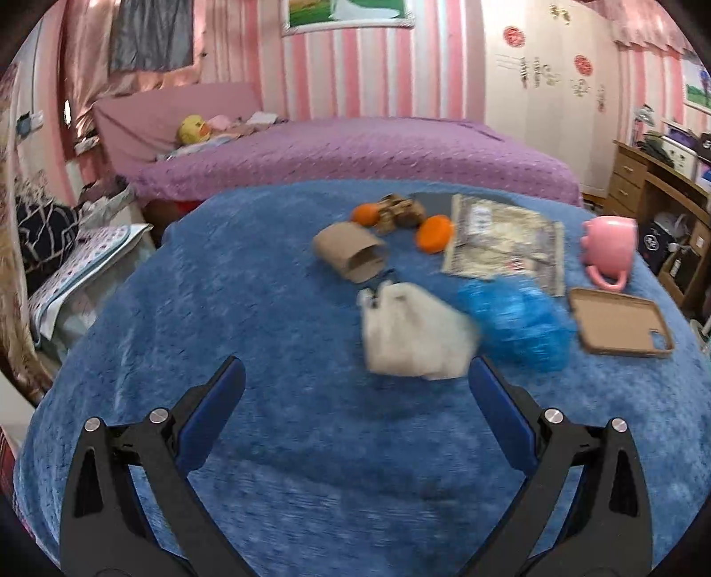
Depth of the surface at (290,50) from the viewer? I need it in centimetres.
The surface at (290,50) sits about 201.5cm away.

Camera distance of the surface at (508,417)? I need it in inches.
2.7in, roughly.

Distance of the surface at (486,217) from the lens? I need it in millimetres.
The surface at (486,217) sits about 257mm away.

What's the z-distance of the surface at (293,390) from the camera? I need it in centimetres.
15.7cm from the camera.

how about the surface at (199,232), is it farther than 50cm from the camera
no

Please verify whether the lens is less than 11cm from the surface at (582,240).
no

